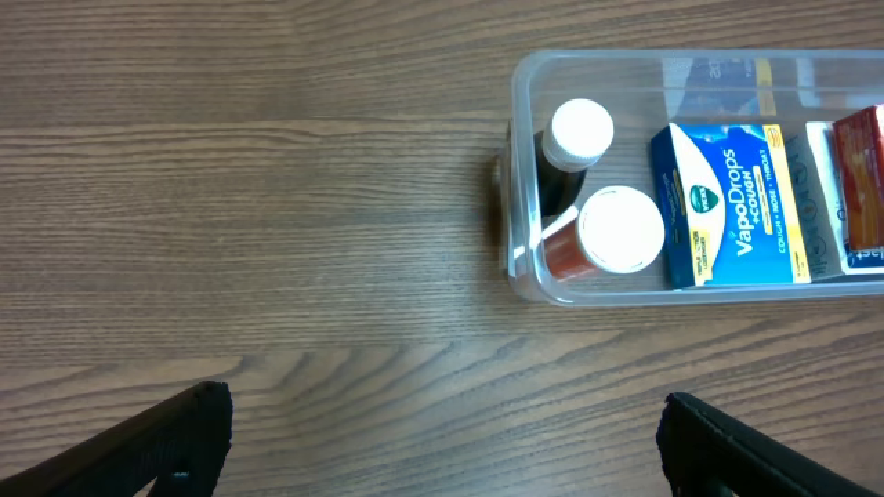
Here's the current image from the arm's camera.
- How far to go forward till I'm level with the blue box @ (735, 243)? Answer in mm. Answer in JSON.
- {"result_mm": 189}
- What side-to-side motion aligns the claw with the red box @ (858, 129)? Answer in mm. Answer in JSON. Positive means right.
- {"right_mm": 258}
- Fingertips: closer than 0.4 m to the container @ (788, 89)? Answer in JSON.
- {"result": true}
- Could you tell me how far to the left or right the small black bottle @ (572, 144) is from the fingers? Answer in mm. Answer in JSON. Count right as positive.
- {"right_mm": 59}
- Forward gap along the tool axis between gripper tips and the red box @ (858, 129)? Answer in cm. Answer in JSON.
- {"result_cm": 21.1}
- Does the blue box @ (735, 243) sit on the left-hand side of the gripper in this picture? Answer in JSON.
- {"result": false}
